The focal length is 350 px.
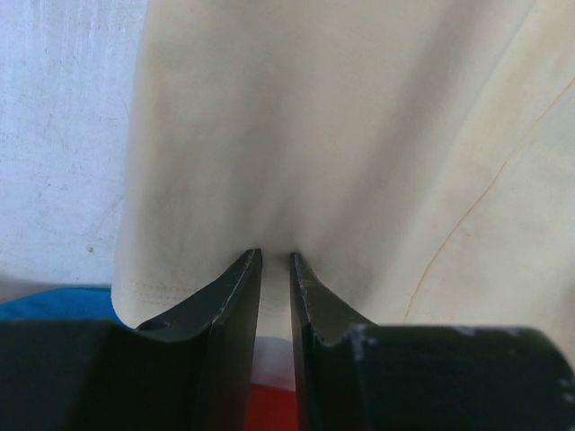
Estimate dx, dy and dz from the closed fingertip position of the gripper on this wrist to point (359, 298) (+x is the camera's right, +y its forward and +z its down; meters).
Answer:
(0.038, 0.008, 0.018)

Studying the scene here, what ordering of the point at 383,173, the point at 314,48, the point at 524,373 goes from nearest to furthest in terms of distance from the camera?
the point at 524,373, the point at 314,48, the point at 383,173

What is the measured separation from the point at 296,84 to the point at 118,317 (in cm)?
12.5

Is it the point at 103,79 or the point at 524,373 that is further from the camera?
the point at 103,79

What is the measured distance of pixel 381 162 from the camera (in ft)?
0.409

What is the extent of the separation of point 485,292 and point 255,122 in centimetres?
12.7

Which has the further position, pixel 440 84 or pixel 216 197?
pixel 216 197

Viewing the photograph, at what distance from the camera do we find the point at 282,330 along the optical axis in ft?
0.567

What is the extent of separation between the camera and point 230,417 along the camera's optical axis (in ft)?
0.274

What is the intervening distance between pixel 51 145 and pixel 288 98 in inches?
3.37

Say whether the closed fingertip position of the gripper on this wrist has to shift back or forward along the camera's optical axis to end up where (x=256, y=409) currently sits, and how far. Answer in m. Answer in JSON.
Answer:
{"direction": "forward", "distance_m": 0.046}

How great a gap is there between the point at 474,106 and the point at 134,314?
0.157m

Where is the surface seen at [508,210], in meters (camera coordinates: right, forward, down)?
(0.087, 0.137, -0.004)

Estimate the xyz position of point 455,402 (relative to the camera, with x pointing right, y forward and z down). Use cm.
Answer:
(1.4, 2.9, 1.5)

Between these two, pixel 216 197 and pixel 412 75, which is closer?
pixel 412 75

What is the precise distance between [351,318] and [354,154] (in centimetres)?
6.3

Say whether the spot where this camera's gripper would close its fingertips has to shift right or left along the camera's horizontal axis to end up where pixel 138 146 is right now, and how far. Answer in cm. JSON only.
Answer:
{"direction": "left", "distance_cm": 4.6}

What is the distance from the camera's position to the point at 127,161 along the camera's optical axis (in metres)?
0.126

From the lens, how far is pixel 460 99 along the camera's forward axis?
11.3cm

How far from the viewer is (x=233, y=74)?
0.111 meters

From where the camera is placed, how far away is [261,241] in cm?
14.3

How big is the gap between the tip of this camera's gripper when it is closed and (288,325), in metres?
0.041

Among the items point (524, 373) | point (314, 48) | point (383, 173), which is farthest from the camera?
point (383, 173)

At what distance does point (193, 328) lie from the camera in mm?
71

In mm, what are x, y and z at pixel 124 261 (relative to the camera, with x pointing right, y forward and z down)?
(-68, 148, 18)

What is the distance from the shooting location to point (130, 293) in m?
0.153
